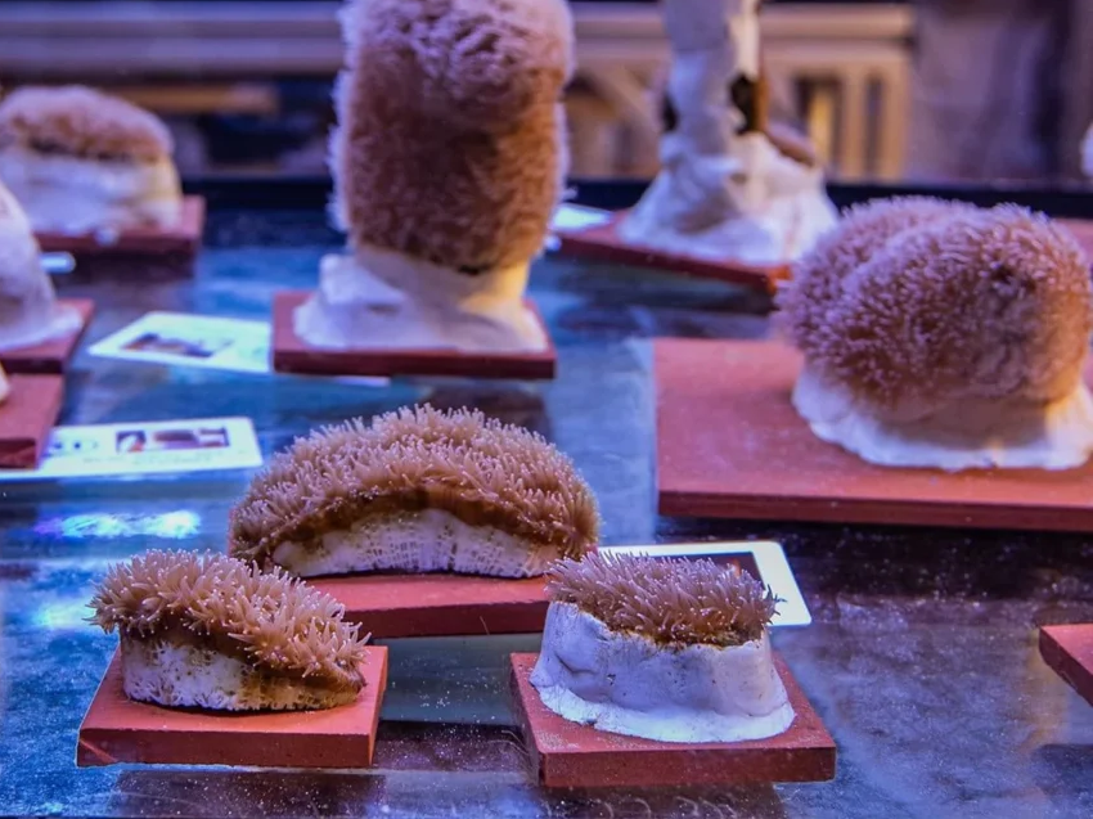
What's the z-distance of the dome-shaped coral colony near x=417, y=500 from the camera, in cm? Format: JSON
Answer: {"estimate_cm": 47.0}
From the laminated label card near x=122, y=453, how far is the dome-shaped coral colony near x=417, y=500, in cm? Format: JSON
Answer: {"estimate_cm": 11.6}
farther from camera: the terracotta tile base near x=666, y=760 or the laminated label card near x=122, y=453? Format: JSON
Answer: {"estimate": "laminated label card"}
